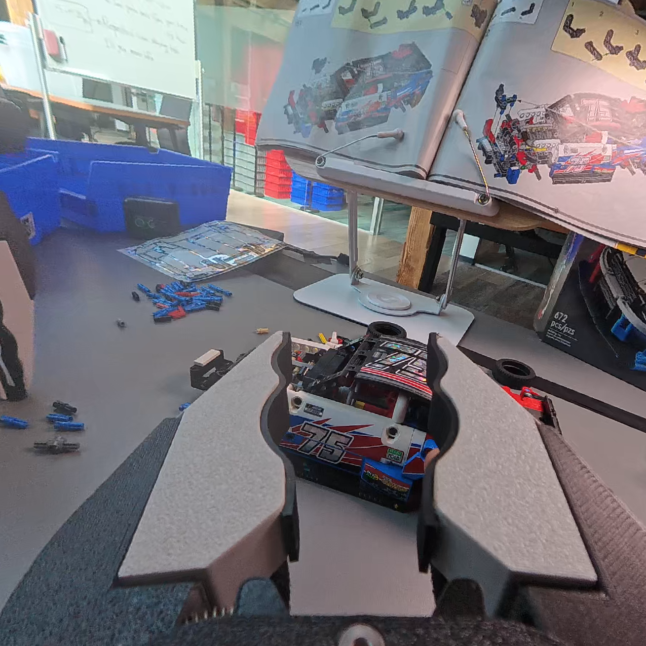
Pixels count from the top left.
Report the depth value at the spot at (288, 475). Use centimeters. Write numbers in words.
Eight centimetres.
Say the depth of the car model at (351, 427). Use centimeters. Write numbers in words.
Twenty-four centimetres.
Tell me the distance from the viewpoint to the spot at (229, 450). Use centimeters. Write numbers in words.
Eight centimetres.
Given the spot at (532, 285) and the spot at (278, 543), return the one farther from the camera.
The spot at (532, 285).
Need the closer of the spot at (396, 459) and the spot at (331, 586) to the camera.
The spot at (331, 586).
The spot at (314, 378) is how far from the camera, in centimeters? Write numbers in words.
Twenty-seven centimetres.
